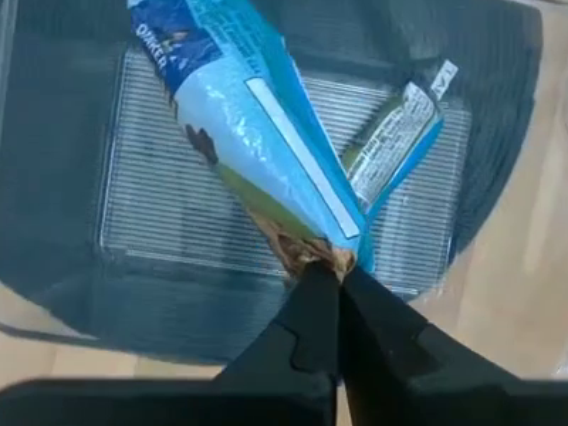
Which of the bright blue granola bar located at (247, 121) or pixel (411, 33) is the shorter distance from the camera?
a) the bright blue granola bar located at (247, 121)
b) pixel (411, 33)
a

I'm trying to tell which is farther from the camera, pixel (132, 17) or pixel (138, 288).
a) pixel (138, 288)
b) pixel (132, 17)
a

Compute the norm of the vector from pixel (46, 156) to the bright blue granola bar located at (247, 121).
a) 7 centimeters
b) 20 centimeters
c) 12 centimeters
b

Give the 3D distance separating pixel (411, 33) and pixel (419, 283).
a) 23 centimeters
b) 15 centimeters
b

